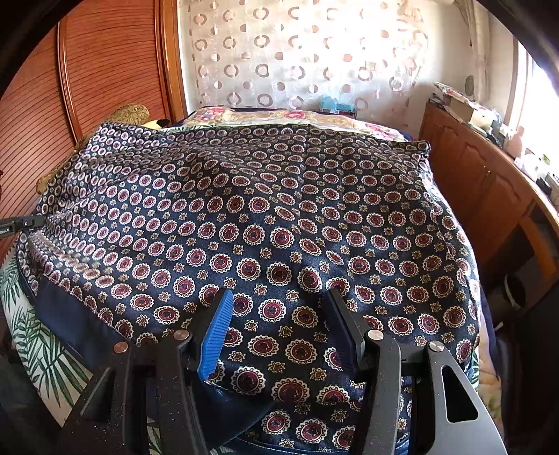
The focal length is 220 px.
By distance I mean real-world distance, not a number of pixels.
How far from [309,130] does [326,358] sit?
0.272 meters

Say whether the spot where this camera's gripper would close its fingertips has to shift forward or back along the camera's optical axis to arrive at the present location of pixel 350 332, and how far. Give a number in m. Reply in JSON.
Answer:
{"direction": "back", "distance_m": 0.052}

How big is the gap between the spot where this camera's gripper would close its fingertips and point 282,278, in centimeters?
1.4

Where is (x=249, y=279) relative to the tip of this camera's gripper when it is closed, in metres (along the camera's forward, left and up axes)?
(0.009, 0.020, 0.010)

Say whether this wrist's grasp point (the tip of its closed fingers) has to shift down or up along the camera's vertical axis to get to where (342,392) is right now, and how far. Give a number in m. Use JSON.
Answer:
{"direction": "down", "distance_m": 0.043}

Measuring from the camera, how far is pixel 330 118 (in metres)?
1.148

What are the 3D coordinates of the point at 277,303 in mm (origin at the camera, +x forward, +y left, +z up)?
(127, 1, -39)

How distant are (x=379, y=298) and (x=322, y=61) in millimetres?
2021

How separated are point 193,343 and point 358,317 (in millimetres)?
71

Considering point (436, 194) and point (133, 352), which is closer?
point (133, 352)

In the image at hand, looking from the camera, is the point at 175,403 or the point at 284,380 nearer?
the point at 175,403

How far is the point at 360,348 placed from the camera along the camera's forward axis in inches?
2.71

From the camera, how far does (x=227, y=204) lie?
6.94 inches

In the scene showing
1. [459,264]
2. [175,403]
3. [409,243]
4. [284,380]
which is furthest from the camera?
[409,243]

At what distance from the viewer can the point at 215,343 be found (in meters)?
0.081

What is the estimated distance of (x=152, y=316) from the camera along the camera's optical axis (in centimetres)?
11.4

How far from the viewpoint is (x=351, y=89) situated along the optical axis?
149.2cm

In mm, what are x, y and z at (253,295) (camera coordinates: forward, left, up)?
(130, 16, -35)

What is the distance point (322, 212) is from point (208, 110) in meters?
1.396

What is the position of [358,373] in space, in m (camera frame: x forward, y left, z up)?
(0.062, -0.028, -0.048)

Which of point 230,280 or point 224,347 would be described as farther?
point 230,280

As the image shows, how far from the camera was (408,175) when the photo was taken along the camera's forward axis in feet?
0.646

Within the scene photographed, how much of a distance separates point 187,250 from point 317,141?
0.203 meters

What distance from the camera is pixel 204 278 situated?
5.45 inches

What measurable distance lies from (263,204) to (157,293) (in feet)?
0.349

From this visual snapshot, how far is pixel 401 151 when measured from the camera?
0.801 ft

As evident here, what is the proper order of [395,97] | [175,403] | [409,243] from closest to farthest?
1. [175,403]
2. [409,243]
3. [395,97]
